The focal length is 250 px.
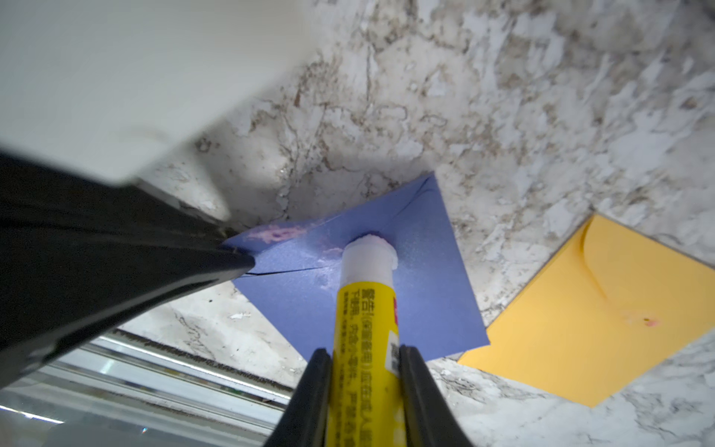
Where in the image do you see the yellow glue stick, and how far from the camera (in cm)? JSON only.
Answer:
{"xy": [363, 325], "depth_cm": 7.6}

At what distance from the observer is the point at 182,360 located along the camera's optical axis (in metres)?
0.163

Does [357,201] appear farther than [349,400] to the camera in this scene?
Yes

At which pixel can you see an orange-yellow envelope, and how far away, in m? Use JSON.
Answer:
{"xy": [600, 309], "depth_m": 0.135}

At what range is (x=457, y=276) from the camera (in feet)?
0.411

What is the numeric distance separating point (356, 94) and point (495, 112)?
0.052 metres

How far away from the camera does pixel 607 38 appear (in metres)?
0.082

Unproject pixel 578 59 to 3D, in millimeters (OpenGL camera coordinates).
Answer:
(74, 52, -85)

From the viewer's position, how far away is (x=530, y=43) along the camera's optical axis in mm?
83

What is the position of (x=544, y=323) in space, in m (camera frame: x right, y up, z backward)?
(0.105, -0.054, -0.141)

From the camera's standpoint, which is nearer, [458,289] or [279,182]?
[279,182]

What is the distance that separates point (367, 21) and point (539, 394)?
234mm

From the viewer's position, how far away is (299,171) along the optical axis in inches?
4.13

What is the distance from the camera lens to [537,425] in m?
0.196

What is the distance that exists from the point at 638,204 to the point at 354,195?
0.406 ft

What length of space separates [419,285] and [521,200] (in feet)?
0.194

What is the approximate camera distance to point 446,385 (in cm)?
17.3

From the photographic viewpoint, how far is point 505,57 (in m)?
0.085
